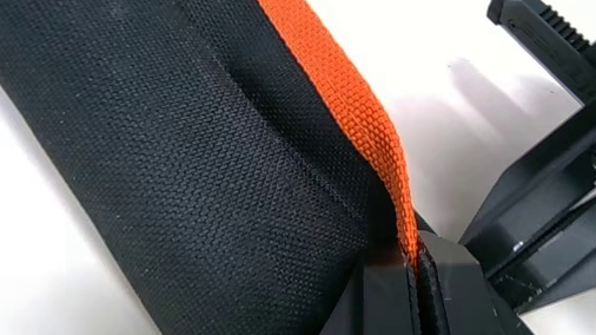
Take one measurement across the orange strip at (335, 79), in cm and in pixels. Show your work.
Real span ≈ 1.0 cm
Opposite edges: (317, 90), (356, 68)
Span in the image = √((356 − 317)² + (90 − 68)²) = 45 px
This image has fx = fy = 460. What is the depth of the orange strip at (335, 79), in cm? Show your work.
Depth = focal length × real span ÷ span in the image = 460 × 1.0 ÷ 45 = 10.2 cm
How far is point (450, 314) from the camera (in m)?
0.066
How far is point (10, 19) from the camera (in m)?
0.100
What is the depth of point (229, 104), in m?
0.101
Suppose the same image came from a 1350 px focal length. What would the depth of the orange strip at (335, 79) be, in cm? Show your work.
Depth = focal length × real span ÷ span in the image = 1350 × 1.0 ÷ 45 = 30.0 cm
